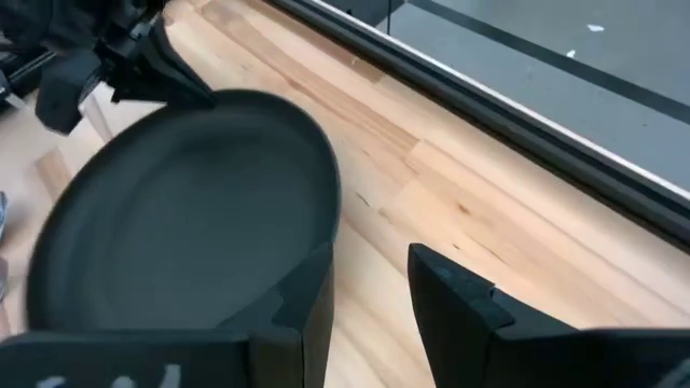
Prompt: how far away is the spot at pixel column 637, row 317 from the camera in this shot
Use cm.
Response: 20.7 cm

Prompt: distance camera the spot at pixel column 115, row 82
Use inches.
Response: 10.9 in

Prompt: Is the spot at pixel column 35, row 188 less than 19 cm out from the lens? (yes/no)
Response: no

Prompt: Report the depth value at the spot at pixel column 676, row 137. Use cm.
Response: 104.8 cm

